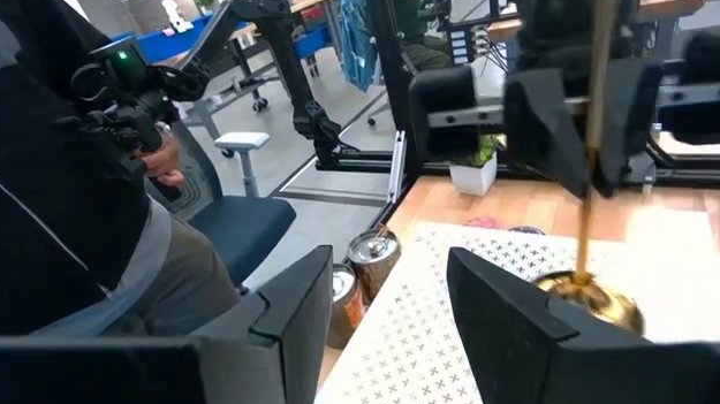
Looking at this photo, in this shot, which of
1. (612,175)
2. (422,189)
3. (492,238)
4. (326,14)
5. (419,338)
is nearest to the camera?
(612,175)

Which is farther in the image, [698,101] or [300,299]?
[698,101]

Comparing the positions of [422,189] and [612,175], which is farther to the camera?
[422,189]

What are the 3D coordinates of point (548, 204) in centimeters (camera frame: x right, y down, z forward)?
(32.0, 0.4, 63.2)

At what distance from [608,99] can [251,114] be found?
176.44 inches

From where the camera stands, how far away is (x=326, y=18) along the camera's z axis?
4.787m

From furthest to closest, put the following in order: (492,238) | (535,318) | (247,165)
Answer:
(247,165), (492,238), (535,318)

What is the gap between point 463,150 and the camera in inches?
10.10

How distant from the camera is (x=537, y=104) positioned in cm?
20.6

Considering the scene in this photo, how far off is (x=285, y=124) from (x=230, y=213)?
2617 millimetres

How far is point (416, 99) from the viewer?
0.243 meters

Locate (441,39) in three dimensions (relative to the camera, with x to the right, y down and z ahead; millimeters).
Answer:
(442, -879, 2015)

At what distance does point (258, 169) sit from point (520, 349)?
3.254 metres

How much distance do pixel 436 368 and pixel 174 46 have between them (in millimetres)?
3738

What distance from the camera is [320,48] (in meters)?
5.133

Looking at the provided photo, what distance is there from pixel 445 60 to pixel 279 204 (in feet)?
4.112

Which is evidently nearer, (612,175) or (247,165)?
(612,175)

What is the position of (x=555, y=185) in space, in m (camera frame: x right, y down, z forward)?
(0.350, -0.029, 0.667)

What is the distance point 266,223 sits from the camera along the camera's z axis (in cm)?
140.1

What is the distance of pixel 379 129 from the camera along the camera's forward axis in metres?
3.118

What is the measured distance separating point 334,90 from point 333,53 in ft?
3.678

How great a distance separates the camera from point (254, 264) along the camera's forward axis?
1323 millimetres

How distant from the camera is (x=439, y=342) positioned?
0.983 feet
